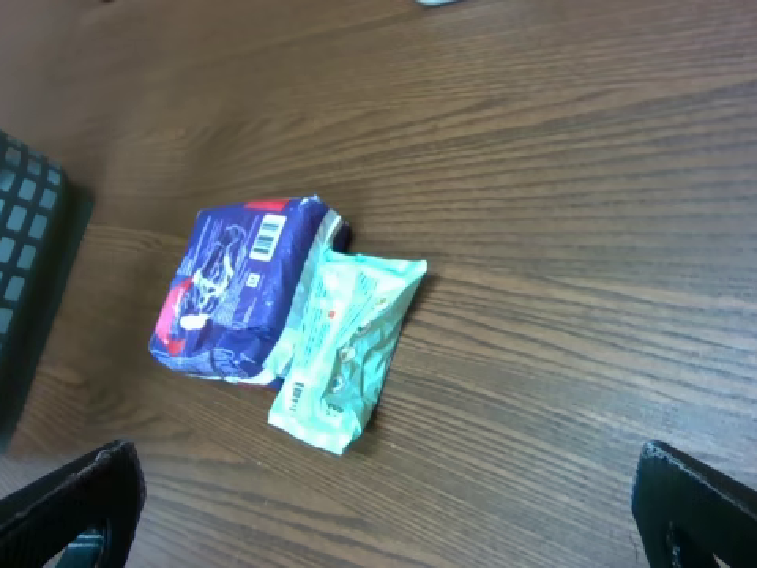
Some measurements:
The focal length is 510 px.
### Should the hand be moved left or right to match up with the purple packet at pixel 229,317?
Left

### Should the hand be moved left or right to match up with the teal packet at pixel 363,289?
Left

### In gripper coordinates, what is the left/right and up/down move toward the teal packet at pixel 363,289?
Left 15mm and down 65mm

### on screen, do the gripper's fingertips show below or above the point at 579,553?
Above

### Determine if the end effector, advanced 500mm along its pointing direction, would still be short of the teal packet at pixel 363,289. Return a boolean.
False

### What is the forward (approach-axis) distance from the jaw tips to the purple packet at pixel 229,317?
223mm

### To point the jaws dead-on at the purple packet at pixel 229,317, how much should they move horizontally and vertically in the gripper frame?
Left 103mm and down 90mm

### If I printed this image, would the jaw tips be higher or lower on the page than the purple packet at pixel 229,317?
Lower

